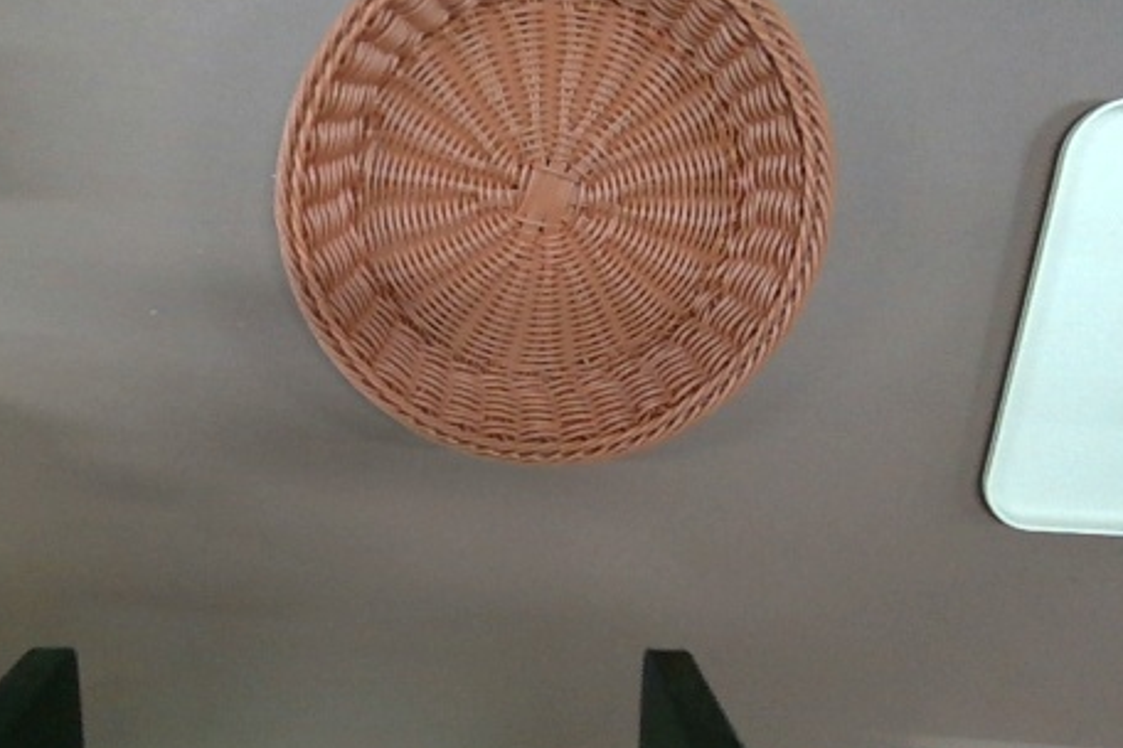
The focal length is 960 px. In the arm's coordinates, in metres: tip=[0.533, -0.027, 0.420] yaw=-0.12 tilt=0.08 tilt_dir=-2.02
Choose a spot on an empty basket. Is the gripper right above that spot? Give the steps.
Empty basket: pixel (360, 200)
Going straight down, the gripper lands at: (434, 278)
Offset right in the picture: about -0.042 m
Offset up in the picture: about 0.046 m
Picture right, in the arm's axes = (cos(yaw), sin(yaw)) = (cos(-0.12), sin(-0.12)) = (0.993, -0.120)
Picture up, in the arm's axes = (-sin(yaw), cos(yaw)) = (0.120, 0.993)
Move = offset right * picture right + offset up * picture up = -0.042 * (0.993, -0.120) + 0.046 * (0.120, 0.993) = (-0.036, 0.051) m
Goal = tip + move = (0.533, -0.027) + (-0.036, 0.051) = (0.497, 0.024) m
Distance to move = sqrt((-0.036)^2 + 0.051^2) = 0.062 m
Lined up (within 0.02 m)? 0.062 >= 0.02, so no
